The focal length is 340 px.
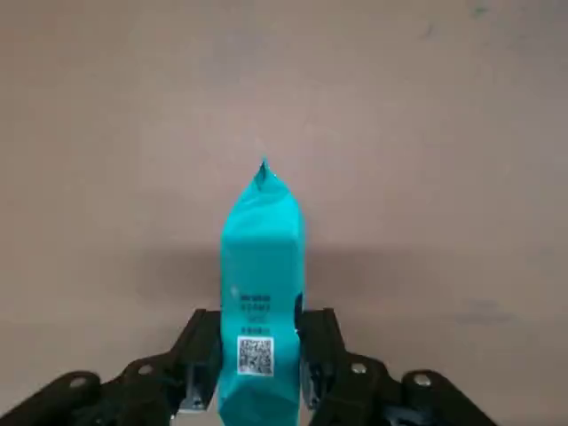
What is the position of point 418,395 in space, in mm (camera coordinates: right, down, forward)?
(35, 47, 90)

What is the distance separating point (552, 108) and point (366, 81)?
0.122 meters

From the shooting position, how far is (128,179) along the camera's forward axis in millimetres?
210

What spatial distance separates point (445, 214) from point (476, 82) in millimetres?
85

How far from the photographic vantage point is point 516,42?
0.216m

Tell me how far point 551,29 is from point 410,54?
92 mm

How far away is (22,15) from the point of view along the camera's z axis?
0.665 ft

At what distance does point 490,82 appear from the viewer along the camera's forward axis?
0.216 metres

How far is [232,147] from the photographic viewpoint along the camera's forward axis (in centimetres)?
21.1

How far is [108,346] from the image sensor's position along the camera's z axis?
0.701 ft

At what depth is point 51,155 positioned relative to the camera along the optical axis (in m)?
0.207

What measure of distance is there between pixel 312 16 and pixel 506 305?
22.2cm

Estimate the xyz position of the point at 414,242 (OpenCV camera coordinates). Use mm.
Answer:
(82, 17, 219)

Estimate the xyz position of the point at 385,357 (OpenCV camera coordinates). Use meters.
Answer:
(0.064, 0.091, 0.221)

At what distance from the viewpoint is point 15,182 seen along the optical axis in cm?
20.7

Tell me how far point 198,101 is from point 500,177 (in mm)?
197

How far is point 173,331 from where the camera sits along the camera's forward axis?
0.215m

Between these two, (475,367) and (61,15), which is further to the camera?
(475,367)

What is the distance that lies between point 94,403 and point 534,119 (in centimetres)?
27.0
